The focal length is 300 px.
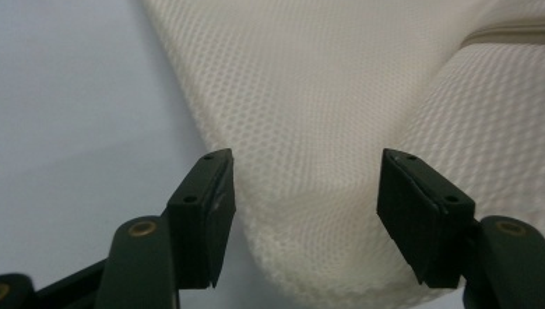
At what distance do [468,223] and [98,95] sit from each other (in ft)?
0.523

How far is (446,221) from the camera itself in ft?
0.220

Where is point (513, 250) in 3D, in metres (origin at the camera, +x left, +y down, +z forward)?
(-0.047, 0.019, 0.058)

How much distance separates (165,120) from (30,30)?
0.079 m

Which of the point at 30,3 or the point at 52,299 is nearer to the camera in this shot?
the point at 52,299

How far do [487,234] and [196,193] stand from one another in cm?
6.5

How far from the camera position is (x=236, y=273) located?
141 mm

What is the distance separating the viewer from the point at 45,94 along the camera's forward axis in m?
0.143

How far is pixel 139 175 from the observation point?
0.142 meters

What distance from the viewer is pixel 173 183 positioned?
14.5 cm

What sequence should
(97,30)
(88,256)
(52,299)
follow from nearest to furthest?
(52,299)
(88,256)
(97,30)

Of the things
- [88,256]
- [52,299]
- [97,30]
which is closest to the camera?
[52,299]

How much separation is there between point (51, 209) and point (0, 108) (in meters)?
0.052

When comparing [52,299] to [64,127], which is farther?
[64,127]

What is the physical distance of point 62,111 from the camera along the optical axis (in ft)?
0.468

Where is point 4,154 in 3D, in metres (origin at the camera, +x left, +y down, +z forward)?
(0.114, 0.000, 0.131)

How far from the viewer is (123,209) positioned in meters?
0.136

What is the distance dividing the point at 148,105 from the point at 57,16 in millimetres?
67

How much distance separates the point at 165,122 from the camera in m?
0.154

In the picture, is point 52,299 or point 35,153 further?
point 35,153

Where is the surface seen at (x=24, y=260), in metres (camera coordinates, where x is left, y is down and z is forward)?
(0.098, 0.042, 0.121)

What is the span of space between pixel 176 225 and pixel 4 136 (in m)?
0.116

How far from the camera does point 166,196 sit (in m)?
0.143
